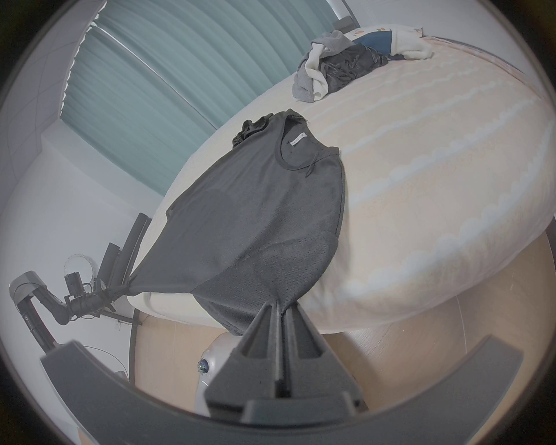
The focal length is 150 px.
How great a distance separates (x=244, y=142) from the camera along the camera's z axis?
14.94 inches

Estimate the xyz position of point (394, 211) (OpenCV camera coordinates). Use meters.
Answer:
(0.099, -0.010, 0.108)

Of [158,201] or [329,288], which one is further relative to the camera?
[158,201]

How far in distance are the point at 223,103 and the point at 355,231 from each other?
1.793 metres

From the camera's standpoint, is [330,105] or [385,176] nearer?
[385,176]

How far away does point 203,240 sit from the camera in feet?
0.847

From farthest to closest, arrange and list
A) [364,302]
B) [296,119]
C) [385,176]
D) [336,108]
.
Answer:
[296,119] → [336,108] → [385,176] → [364,302]

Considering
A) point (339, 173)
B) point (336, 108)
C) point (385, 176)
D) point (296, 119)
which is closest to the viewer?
point (385, 176)

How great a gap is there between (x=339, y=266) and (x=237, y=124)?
0.867 m

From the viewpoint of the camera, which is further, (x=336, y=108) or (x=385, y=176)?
(x=336, y=108)

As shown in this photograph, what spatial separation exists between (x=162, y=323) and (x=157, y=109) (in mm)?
2231

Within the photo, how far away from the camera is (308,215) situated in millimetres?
149

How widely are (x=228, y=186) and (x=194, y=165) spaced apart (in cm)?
71.9

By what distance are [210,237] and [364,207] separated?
235 millimetres

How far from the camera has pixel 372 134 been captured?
6.28 inches

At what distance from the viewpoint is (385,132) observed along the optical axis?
0.149m

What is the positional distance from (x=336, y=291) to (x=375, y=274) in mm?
34

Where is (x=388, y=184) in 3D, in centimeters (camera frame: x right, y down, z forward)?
(10.5, -3.6, 12.0)

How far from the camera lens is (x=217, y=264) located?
0.649ft

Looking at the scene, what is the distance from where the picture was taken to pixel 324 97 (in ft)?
0.977

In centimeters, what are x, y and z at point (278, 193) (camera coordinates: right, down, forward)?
(0.1, -3.9, 19.4)

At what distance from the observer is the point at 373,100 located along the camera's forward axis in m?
0.190

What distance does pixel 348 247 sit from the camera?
11.9cm
